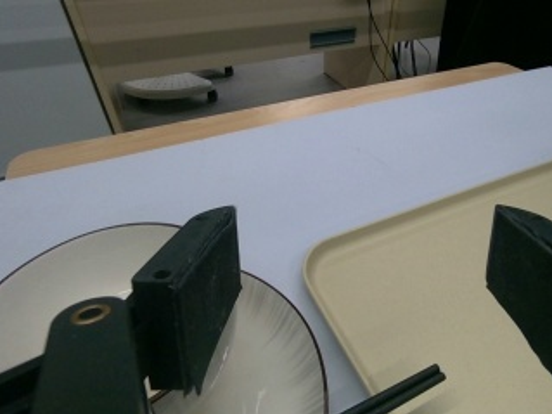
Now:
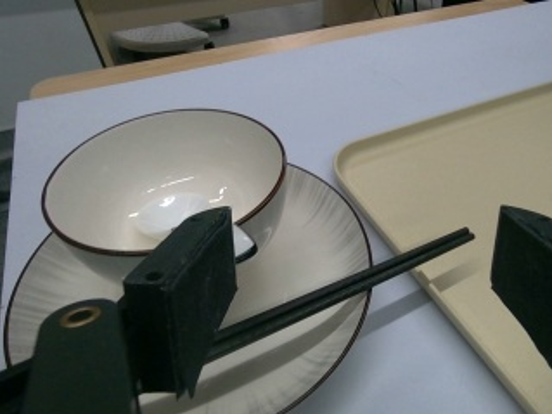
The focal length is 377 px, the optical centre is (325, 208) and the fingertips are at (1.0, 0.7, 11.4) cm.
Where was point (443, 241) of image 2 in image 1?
[413, 382]
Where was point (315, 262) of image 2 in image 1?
[271, 395]
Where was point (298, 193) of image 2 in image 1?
[259, 308]
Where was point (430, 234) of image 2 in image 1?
[400, 357]
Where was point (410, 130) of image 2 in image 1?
[388, 224]
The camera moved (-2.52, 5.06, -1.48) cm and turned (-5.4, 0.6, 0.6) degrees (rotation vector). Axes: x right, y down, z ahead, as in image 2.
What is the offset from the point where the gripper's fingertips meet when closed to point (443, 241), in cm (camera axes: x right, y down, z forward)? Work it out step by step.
In image 1: (413, 382)
Lens distortion: small
Corrected for the turn = (413, 382) rotated by (5.4, -0.6, -0.6) degrees = (407, 339)
Disparity in y = 339 - 241 = 98 px
Pixels from centre = 339 - 208 = 131 px
Depth = (focal length · move down - pixels from centre · move ahead) / disparity = (377 · 5.06 - 131 · (-1.48)) / 98 = (1907.62 - (-193.88)) / 98 = 2101.5 / 98 = 21.4 cm
Right of the camera = (x - centre x) · depth / focal length = (443 - 325) · 21.4 / 377 = 6.7 cm
Down from the camera = (y - centre y) · depth / focal length = (241 - 208) · 21.4 / 377 = 1.9 cm
Offset = (right, down, depth) - fingertips = (6.7, 1.9, 21.4) - (1.0, 0.7, 11.4) = (5.7, 1.2, 10.0) cm
If I closed now, would that point be between the fingertips? no
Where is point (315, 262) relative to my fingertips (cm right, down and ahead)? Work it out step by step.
In image 1: (271, 395)
Lens distortion: small
Corrected for the turn = (271, 395) rotated by (5.4, -0.6, -0.6) degrees = (271, 353)
Disparity in y = 353 - 262 = 91 px
Pixels from centre = 353 - 208 = 145 px
Depth = (focal length · move down - pixels from centre · move ahead) / disparity = (377 · 5.06 - 145 · (-1.48)) / 91 = (1907.62 - (-214.6)) / 91 = 2122.22 / 91 = 23.3 cm
Right of the camera = (x - centre x) · depth / focal length = (315 - 325) · 23.3 / 377 = -0.6 cm
Down from the camera = (y - centre y) · depth / focal length = (262 - 208) · 23.3 / 377 = 3.3 cm
Offset = (right, down, depth) - fingertips = (-0.6, 3.3, 23.3) - (1.0, 0.7, 11.4) = (-1.6, 2.6, 11.9) cm
If I closed now, would that point be between the fingertips? no
